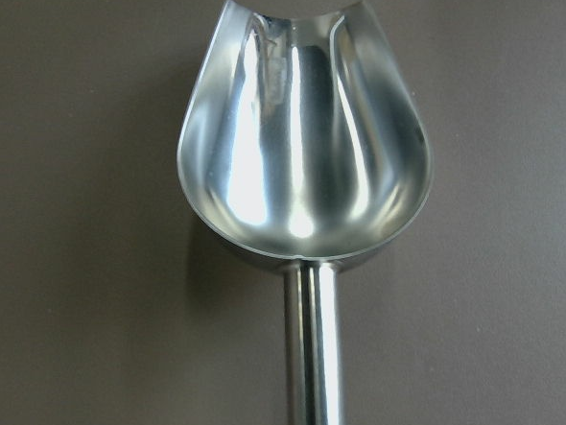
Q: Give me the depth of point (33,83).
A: 23.5 centimetres.
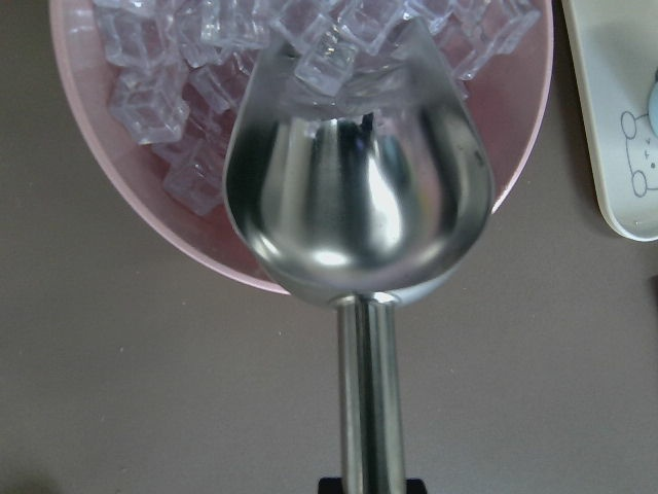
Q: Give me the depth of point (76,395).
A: 25.6 centimetres.
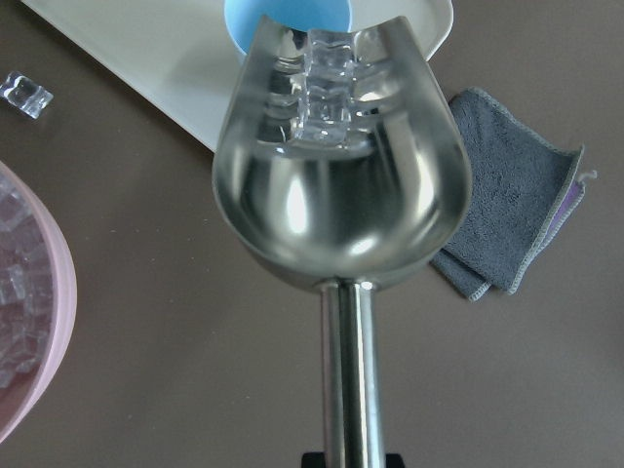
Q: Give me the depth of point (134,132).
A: 33.8 centimetres.
